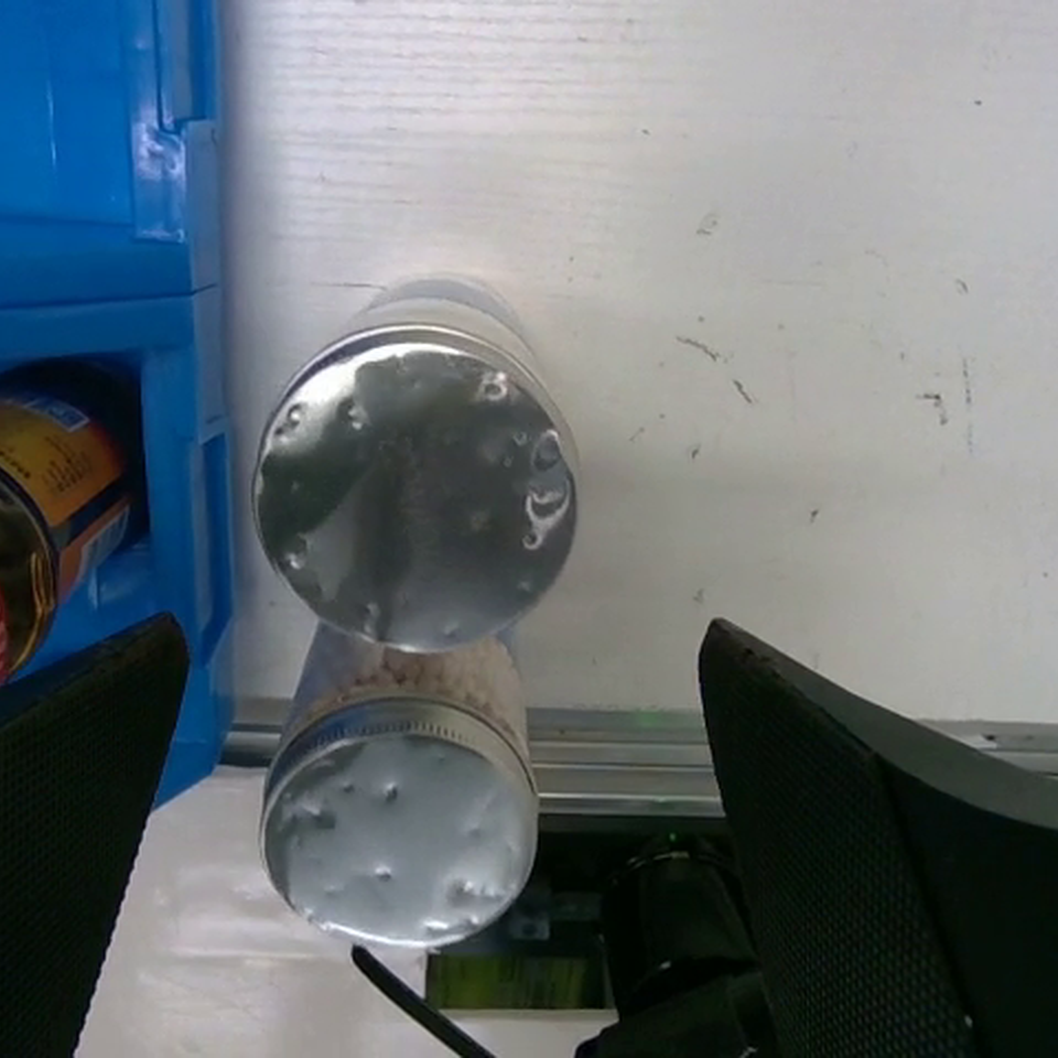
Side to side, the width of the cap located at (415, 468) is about 5.5 cm.
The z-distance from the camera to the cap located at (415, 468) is 14.8 cm.
